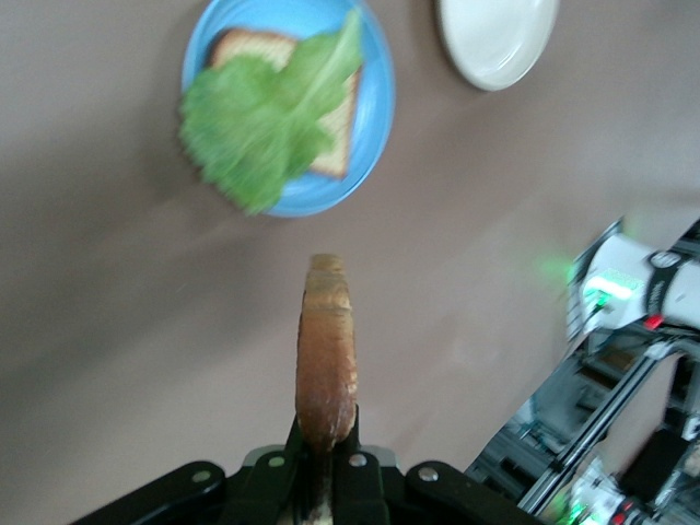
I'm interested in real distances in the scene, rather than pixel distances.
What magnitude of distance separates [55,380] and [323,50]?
1.155ft

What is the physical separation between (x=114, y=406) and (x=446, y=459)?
2.015 ft

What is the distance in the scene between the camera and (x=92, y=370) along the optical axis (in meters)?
0.359

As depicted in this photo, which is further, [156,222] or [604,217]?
[604,217]

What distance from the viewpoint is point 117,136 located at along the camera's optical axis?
0.316 metres

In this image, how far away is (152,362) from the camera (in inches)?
15.35

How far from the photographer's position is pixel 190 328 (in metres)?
0.401

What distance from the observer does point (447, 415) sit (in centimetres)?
74.0

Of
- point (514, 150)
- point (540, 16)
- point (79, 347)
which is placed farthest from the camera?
point (514, 150)

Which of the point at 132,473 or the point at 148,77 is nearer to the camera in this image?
the point at 148,77

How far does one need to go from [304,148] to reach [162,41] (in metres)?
0.131

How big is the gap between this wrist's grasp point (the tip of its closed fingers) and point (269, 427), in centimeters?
37.1

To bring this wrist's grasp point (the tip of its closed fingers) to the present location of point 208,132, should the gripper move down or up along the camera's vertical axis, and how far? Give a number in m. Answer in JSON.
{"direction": "up", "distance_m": 0.165}

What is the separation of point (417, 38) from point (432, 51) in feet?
0.087

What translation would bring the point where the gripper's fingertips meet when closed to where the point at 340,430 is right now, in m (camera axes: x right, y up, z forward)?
(0.007, 0.014, -0.039)

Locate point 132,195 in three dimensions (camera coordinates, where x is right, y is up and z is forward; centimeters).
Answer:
(-17.6, 5.7, 33.5)

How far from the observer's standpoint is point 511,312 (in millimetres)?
756

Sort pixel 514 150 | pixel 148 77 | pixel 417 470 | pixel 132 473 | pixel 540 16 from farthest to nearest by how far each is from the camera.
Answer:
pixel 514 150 > pixel 540 16 > pixel 132 473 > pixel 148 77 > pixel 417 470

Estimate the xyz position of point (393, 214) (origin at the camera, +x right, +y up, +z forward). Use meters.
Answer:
(0.047, 0.063, 0.508)

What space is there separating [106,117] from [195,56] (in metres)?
0.081

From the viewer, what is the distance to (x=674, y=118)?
909mm

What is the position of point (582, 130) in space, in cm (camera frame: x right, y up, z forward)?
(38.1, 22.7, 70.1)

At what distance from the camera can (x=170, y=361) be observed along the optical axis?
40.0cm

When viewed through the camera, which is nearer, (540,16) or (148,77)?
(148,77)

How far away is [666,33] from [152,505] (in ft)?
3.353

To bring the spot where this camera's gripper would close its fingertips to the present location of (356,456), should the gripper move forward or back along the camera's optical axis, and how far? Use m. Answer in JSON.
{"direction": "back", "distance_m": 0.045}

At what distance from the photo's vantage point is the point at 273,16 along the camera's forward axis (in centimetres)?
34.7
